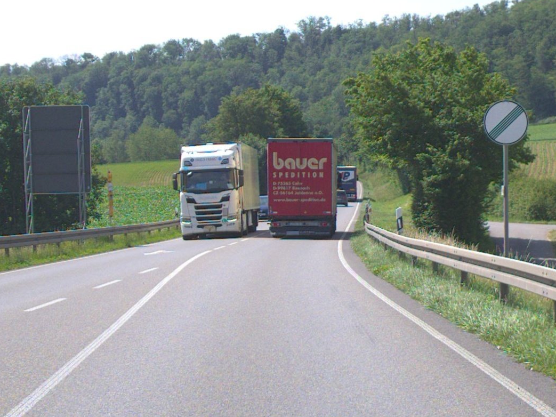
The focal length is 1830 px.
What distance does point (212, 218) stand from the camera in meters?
76.7

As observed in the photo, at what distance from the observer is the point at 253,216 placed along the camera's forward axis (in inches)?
3024

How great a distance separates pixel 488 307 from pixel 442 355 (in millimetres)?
4422

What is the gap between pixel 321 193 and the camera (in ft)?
232

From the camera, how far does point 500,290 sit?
2490 centimetres

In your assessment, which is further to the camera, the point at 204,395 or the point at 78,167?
the point at 78,167

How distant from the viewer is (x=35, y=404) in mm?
13292

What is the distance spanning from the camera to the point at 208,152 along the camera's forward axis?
253ft

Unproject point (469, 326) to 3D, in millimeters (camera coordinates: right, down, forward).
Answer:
(2196, 1341, 20896)

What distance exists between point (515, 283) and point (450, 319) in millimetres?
934

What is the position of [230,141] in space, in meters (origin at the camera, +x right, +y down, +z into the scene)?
(-2.05, -2.91, 79.63)

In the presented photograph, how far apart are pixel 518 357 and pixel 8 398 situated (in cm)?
548

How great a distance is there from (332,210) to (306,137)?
9.87 feet

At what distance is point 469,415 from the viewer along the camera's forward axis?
498 inches

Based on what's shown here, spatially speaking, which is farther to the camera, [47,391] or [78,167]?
[78,167]

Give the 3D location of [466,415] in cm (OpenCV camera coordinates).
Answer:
(129, 141, 1253)

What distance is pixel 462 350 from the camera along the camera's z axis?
1769cm

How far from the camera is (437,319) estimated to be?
22328 mm

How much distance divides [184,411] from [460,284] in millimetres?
14335

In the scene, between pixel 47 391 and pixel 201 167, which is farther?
pixel 201 167

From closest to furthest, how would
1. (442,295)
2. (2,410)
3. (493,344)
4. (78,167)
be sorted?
(2,410) < (493,344) < (442,295) < (78,167)

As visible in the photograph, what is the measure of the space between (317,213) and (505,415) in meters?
57.9

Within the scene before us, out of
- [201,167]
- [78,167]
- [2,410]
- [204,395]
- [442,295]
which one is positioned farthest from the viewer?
[201,167]
